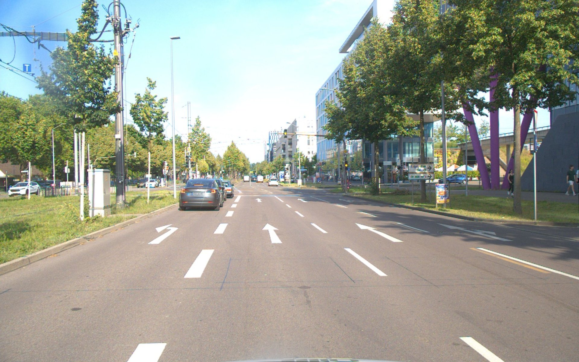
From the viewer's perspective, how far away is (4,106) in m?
74.7

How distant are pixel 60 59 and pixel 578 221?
54.4ft

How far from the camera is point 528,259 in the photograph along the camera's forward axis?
31.0 ft

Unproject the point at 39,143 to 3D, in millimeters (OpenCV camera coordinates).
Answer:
(-17870, -2314, 34106)

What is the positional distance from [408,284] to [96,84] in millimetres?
11285

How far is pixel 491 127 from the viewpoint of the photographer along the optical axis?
41.8 meters

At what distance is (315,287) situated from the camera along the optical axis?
23.0ft

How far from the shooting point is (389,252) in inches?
409

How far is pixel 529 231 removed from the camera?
1443cm

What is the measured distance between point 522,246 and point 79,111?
12.8 metres

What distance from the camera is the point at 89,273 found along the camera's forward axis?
26.3 ft

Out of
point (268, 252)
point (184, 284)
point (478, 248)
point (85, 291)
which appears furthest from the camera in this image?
point (478, 248)

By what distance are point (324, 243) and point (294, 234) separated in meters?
2.00

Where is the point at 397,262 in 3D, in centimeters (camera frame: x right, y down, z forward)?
(195, 152, 917)

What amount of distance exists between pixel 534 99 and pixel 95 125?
630 inches

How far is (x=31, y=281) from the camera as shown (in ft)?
24.2

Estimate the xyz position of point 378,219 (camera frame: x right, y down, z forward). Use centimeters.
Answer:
(331, 157, 1927)

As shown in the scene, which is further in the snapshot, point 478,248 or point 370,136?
point 370,136

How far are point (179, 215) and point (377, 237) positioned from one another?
1145cm

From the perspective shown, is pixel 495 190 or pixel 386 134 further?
pixel 495 190

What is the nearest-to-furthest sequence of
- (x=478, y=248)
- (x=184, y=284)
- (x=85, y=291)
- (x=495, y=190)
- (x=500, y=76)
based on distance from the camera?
(x=85, y=291) < (x=184, y=284) < (x=478, y=248) < (x=500, y=76) < (x=495, y=190)

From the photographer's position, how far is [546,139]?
34.0m

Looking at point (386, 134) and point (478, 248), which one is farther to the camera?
point (386, 134)
